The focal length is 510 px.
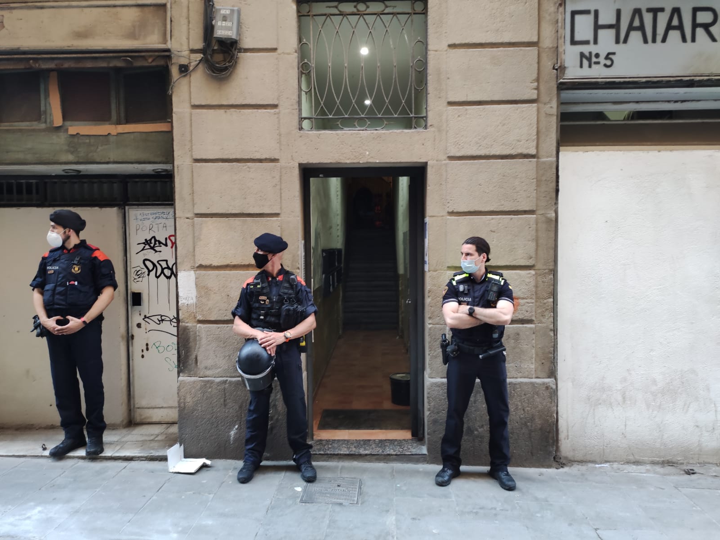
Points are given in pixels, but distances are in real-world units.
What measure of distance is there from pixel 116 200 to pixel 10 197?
1.17 metres

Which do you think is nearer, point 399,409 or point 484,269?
point 484,269

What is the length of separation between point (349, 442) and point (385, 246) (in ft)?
36.7

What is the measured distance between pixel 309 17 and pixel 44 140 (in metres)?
2.94

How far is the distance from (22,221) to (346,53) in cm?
387

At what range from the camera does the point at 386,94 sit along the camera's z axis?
493cm

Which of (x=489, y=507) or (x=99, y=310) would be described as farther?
(x=99, y=310)

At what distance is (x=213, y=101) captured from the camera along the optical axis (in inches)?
187

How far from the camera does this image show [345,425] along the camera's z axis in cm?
553

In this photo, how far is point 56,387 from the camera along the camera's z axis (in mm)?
4864

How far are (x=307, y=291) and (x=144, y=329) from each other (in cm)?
228

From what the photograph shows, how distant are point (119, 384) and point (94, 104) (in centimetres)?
294

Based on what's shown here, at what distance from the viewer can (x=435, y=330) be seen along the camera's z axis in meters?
4.71

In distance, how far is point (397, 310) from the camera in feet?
38.9

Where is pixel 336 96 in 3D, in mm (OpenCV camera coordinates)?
(-224, -1674, 4941)

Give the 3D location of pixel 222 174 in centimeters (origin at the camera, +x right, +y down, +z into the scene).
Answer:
(-127, -89, 475)

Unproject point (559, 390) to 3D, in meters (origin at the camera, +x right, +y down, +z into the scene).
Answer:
(1.88, 1.14, 4.80)

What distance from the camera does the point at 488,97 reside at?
4.64 metres

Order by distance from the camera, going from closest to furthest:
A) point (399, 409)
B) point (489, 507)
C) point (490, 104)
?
1. point (489, 507)
2. point (490, 104)
3. point (399, 409)

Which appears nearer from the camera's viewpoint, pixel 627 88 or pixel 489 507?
pixel 489 507

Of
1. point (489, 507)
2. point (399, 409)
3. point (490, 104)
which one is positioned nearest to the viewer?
point (489, 507)

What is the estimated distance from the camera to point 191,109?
4762 mm

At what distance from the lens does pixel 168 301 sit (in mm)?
5582
